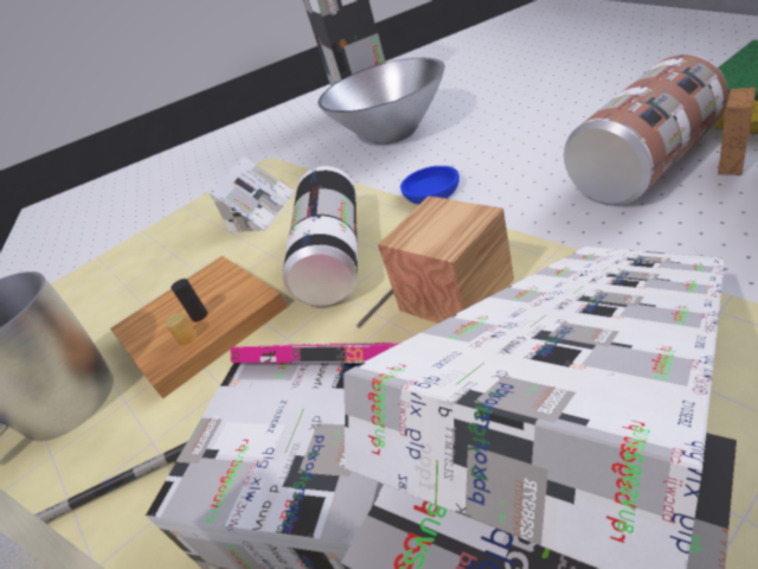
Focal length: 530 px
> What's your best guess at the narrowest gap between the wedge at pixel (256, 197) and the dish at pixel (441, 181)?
12.9 cm
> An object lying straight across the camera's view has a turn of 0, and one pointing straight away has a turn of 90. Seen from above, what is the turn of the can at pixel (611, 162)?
42 degrees
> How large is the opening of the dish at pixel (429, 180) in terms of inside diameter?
4.8 cm
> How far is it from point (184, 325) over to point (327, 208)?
13.3 cm
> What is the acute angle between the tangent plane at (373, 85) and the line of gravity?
35 degrees
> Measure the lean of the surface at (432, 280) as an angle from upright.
0 degrees
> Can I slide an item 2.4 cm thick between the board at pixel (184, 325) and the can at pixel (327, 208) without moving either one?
No
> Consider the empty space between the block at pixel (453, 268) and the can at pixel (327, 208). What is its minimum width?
3.3 cm
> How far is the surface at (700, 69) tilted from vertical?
58 degrees
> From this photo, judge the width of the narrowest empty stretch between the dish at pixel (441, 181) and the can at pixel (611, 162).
9.3 cm
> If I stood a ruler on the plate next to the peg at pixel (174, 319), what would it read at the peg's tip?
1.9 cm
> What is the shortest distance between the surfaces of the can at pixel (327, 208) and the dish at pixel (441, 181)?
4.0 cm
